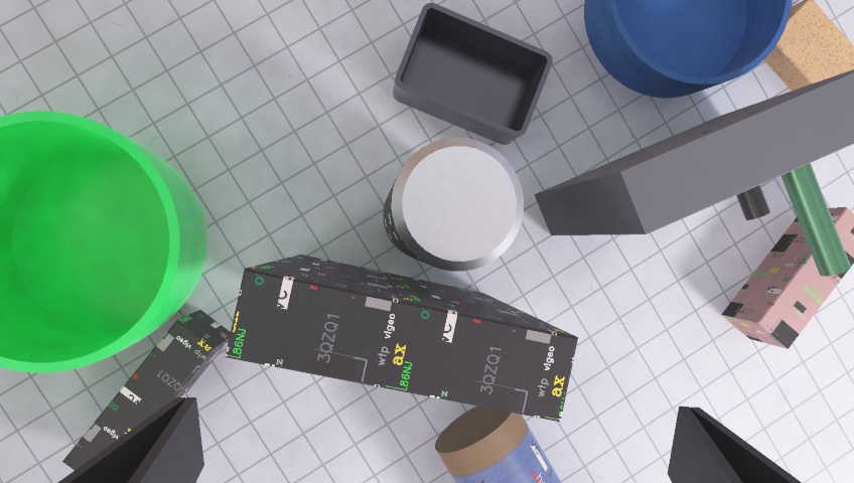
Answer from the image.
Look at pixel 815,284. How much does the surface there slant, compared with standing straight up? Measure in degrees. 90
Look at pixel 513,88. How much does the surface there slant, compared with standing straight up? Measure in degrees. 90
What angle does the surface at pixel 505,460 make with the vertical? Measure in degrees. 80
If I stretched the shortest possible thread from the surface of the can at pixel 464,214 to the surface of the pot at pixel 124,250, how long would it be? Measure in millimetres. 98
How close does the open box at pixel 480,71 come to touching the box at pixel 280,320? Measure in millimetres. 91
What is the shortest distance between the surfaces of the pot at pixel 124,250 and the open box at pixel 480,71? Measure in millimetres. 126
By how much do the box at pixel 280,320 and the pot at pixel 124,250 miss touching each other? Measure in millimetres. 48
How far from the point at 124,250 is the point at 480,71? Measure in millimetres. 233
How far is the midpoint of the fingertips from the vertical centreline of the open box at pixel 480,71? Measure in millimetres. 135
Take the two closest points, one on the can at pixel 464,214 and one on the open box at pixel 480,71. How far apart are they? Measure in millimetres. 31
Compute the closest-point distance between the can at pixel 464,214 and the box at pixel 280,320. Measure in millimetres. 12
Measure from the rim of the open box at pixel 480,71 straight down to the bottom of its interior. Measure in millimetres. 29
